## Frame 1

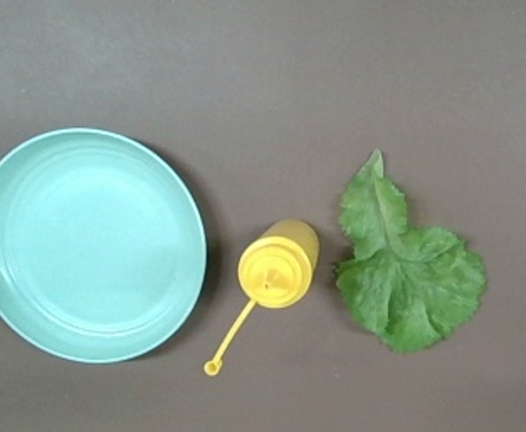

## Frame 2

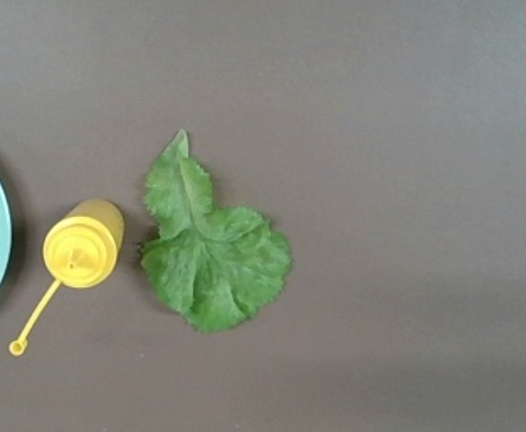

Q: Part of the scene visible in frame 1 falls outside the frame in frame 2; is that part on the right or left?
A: left
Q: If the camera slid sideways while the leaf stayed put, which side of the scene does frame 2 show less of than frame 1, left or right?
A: left
